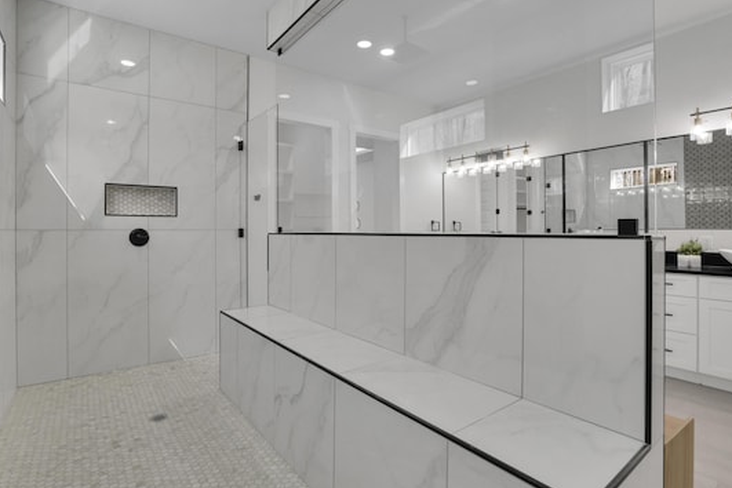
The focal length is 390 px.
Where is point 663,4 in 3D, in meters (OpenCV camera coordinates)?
(2.16, -1.75, 2.89)

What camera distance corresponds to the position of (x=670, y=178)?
3346 mm

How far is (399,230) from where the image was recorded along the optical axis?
191cm

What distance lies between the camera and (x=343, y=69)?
2335 mm

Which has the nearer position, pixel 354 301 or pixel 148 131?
pixel 354 301

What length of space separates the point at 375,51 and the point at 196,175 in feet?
7.13

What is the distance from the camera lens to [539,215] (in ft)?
4.50

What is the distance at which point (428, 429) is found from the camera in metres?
1.21

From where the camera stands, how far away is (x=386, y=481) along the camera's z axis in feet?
4.40

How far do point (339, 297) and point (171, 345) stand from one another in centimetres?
203

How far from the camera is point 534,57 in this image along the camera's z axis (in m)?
1.38

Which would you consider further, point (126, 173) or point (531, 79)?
point (126, 173)

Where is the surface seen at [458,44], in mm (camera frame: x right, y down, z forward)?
(387, -843, 1648)

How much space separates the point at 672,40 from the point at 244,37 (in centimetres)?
362

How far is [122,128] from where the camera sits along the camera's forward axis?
10.4 ft

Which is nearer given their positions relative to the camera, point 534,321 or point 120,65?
point 534,321

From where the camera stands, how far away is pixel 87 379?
2985 millimetres

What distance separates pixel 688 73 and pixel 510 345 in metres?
3.28

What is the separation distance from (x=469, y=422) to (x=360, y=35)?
204cm

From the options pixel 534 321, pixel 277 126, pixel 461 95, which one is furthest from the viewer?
pixel 277 126

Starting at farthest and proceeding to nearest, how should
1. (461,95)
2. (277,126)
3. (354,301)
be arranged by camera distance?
1. (277,126)
2. (354,301)
3. (461,95)

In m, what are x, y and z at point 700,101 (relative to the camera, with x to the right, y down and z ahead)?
(2.70, -1.16, 3.23)

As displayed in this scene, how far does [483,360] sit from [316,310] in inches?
49.1
